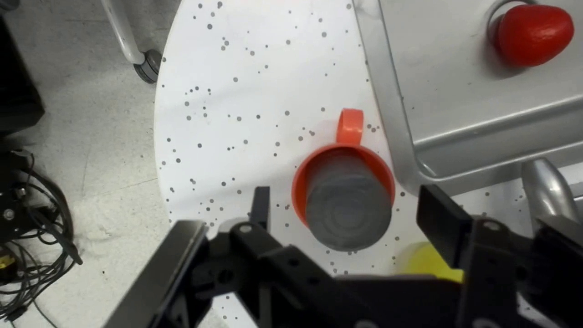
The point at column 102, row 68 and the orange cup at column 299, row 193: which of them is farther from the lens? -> point at column 102, row 68
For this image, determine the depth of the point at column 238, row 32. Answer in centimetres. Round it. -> 21
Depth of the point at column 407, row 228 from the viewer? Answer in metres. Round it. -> 0.23
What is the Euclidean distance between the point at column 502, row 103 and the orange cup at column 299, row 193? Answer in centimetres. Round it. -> 19
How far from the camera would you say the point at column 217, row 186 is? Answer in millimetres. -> 234
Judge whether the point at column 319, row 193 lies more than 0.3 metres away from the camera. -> no
